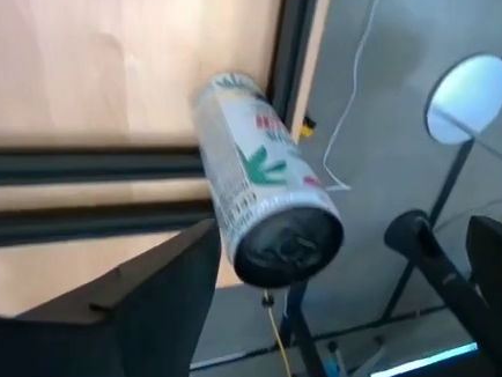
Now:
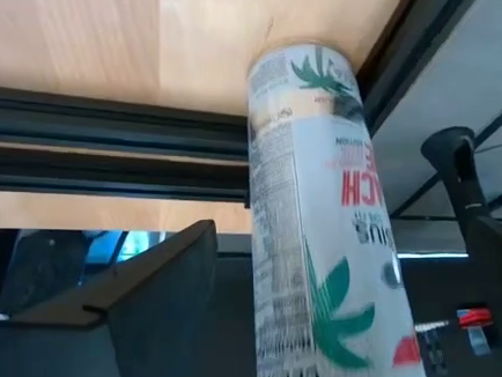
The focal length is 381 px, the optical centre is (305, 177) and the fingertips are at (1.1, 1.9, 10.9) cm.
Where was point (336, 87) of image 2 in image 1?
[246, 87]
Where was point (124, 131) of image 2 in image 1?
[106, 163]
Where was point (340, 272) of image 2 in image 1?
[260, 150]
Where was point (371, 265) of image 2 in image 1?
[281, 149]
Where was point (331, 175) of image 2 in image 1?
[248, 117]
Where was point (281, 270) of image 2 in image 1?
[224, 165]
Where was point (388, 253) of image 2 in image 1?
[291, 147]
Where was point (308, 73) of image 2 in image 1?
[226, 83]
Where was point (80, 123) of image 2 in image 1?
[72, 158]
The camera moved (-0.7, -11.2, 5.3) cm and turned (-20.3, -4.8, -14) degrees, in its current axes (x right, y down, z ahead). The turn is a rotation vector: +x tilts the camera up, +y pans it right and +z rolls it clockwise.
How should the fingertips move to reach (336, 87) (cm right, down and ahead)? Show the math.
Match in image 1: (246, 87)
Lens distortion: small
With the camera's turn undone = (246, 87) rotated by (20.3, 4.8, 14) degrees = (317, -84)
Disparity in y = -84 − 87 = -171 px
Pixels from centre = -84 − 177 = -261 px
Depth = (focal length × move down − pixels from centre × move ahead) / disparity = (381 × (-11.2) − (-261) × 5.3) / (-171) = (-4267.2 − (-1383.3)) / (-171) = -2883.9 / (-171) = 16.9 cm
Right of the camera = (x − centre x) × depth / focal length = (336 − 305) × 16.9 / 381 = 1.4 cm
Down from the camera = (y − centre y) × depth / focal length = (87 − 177) × 16.9 / 381 = -4.0 cm
From the fingertips = (right, down, depth) − fingertips = (1.4, -4.0, 16.9) − (1.1, 1.9, 10.9) = (0.3, -5.9, 6.0) cm
Between the fingers? no
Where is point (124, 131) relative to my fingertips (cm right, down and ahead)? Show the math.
Match in image 1: (106, 163)
Lens distortion: small
With the camera's turn undone = (106, 163) rotated by (20.3, 4.8, 14) degrees = (154, -24)
Disparity in y = -24 − 131 = -155 px
Pixels from centre = -24 − 177 = -201 px
Depth = (focal length × move down − pixels from centre × move ahead) / disparity = (381 × (-11.2) − (-201) × 5.3) / (-155) = (-4267.2 − (-1065.3)) / (-155) = -3201.9 / (-155) = 20.7 cm
Right of the camera = (x − centre x) × depth / focal length = (124 − 305) × 20.7 / 381 = -9.8 cm
Down from the camera = (y − centre y) × depth / focal length = (131 − 177) × 20.7 / 381 = -2.5 cm
From the fingertips = (right, down, depth) − fingertips = (-9.8, -2.5, 20.7) − (1.1, 1.9, 10.9) = (-10.9, -4.4, 9.8) cm
Between the fingers? no
